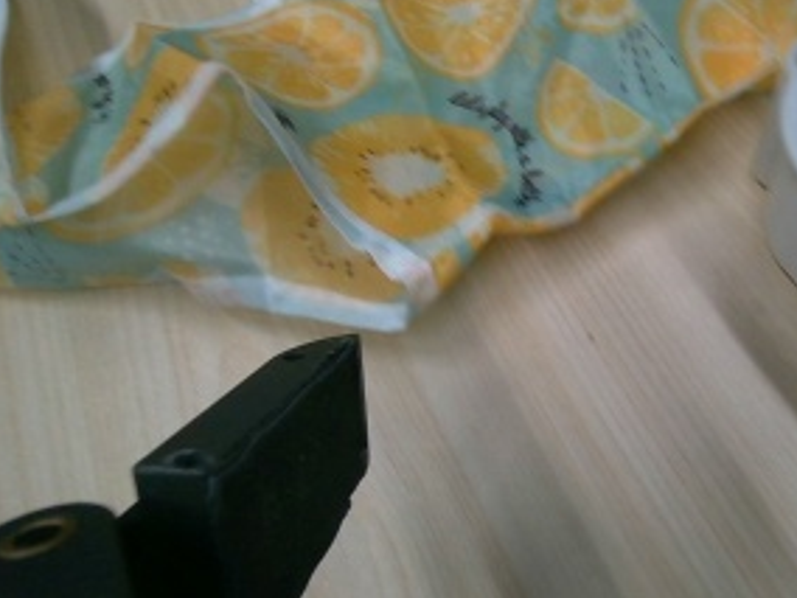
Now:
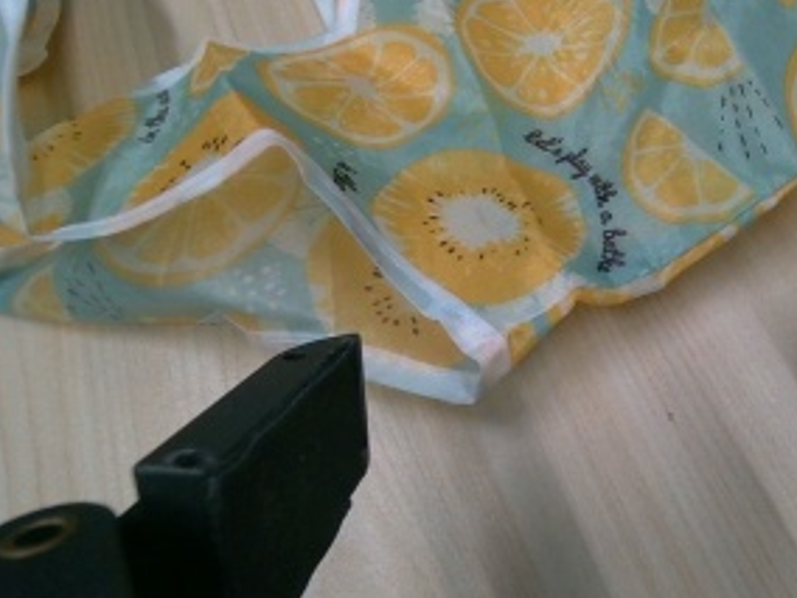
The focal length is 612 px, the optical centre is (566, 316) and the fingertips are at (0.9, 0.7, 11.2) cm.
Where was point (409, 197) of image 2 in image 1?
[342, 150]
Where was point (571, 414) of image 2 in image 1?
[497, 339]
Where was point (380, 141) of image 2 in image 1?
[312, 104]
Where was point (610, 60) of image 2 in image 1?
[524, 19]
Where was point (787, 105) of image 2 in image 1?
[681, 46]
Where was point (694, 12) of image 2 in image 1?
out of view
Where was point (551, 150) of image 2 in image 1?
[474, 107]
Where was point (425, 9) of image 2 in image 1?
out of view
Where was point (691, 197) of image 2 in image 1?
[599, 134]
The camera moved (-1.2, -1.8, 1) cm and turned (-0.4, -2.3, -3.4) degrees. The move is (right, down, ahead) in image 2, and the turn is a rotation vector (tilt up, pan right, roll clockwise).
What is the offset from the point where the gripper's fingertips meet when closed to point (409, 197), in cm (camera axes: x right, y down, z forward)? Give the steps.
Match in image 1: (342, 150)
Lens distortion: small
Without the rotation = (342, 150) rotated by (0.4, 2.3, 3.4) degrees = (379, 136)
Disparity in y = 136 - 197 = -61 px
Pixels from centre = 136 - 316 = -180 px
Depth = (focal length * move down - pixels from centre * move ahead) / disparity = (612 * (-1.8) - (-180) * 1) / (-61) = (-1101.6 - (-180)) / (-61) = -921.6 / (-61) = 15.1 cm
Right of the camera = (x - centre x) * depth / focal length = (409 - 566) * 15.1 / 612 = -3.9 cm
Down from the camera = (y - centre y) * depth / focal length = (197 - 316) * 15.1 / 612 = -2.9 cm
Offset = (right, down, depth) - fingertips = (-3.9, -2.9, 15.1) - (0.9, 0.7, 11.2) = (-4.8, -3.6, 3.9) cm
If I closed now, would that point be between the fingertips? no
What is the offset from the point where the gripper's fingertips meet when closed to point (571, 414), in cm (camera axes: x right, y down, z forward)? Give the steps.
Match in image 1: (497, 339)
Lens distortion: small
Without the rotation = (497, 339) rotated by (0.4, 2.3, 3.4) degrees = (521, 331)
Disparity in y = 331 - 414 = -83 px
Pixels from centre = 331 - 316 = 15 px
Depth = (focal length * move down - pixels from centre * move ahead) / disparity = (612 * (-1.8) - 15 * 1) / (-83) = (-1101.6 - 15) / (-83) = -1116.6 / (-83) = 13.5 cm
Right of the camera = (x - centre x) * depth / focal length = (571 - 566) * 13.5 / 612 = 0.1 cm
Down from the camera = (y - centre y) * depth / focal length = (414 - 316) * 13.5 / 612 = 2.2 cm
Offset = (right, down, depth) - fingertips = (0.1, 2.2, 13.5) - (0.9, 0.7, 11.2) = (-0.8, 1.5, 2.3) cm
If I closed now, would that point be between the fingertips? no
